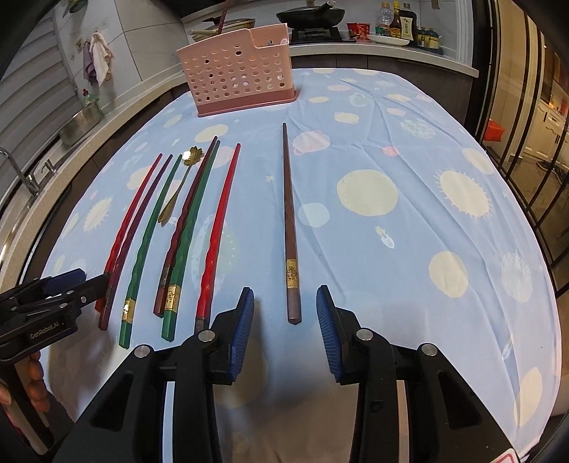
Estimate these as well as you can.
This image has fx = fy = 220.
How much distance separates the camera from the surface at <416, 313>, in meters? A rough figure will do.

0.11 m

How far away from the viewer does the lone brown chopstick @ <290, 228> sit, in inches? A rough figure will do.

6 in

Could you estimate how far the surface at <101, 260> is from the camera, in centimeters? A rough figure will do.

17 cm

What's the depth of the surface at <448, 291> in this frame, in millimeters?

113 mm

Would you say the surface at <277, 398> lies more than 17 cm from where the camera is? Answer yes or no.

no

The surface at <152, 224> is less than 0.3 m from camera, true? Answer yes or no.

yes

